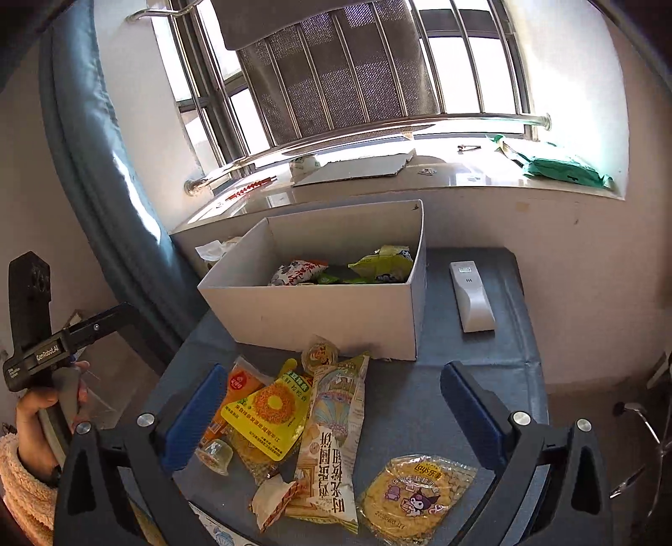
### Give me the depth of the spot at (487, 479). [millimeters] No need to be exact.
Approximately 159 millimeters.

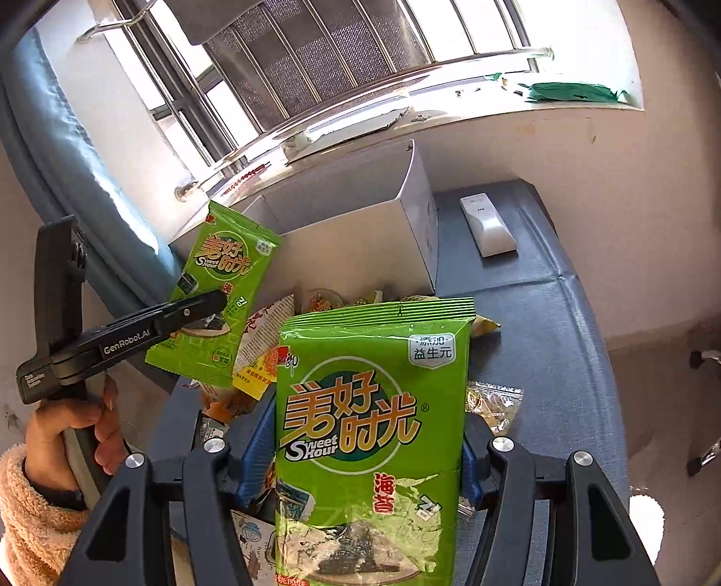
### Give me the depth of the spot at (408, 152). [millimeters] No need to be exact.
Approximately 387 millimeters.

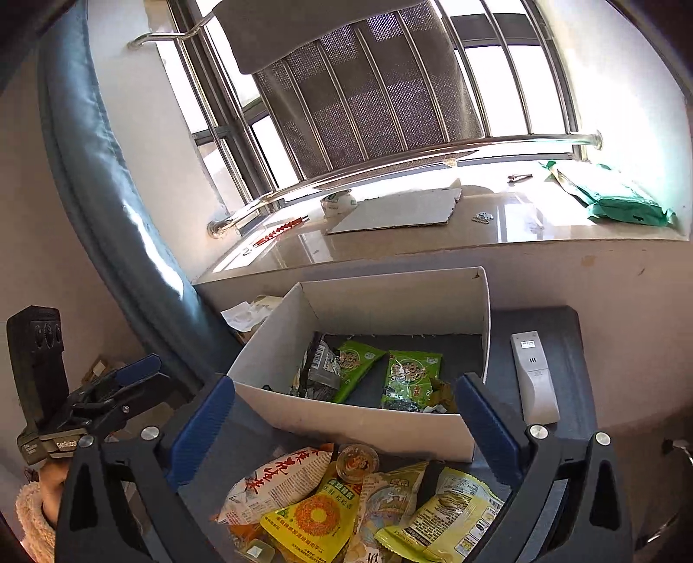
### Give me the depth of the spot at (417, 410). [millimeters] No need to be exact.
Approximately 294 millimeters.

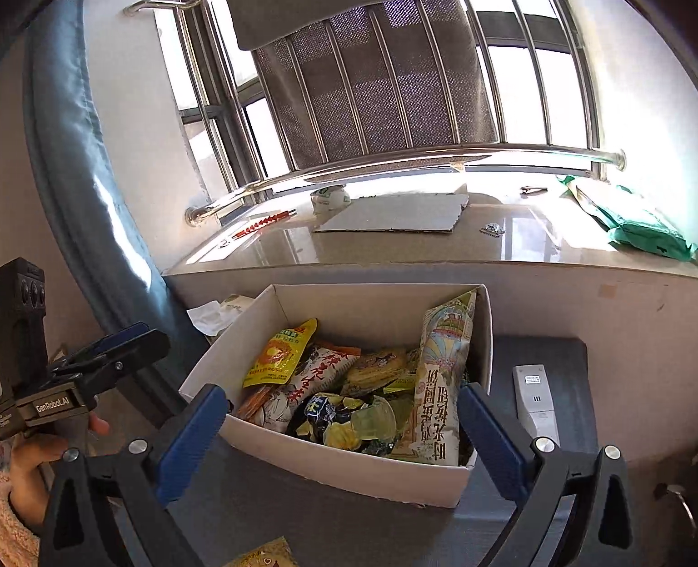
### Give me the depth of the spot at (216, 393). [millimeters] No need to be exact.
Approximately 93 millimeters.

